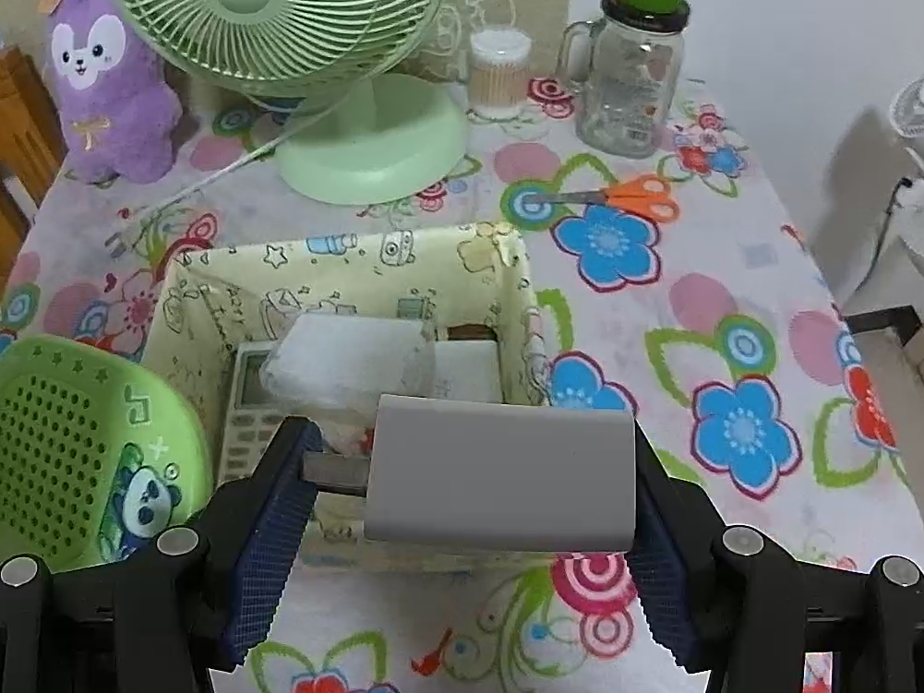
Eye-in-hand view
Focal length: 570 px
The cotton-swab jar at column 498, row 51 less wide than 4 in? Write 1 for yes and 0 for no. 1
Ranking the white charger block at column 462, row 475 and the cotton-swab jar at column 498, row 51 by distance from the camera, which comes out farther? The cotton-swab jar
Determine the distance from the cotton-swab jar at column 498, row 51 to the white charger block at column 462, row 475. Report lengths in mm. 434 mm
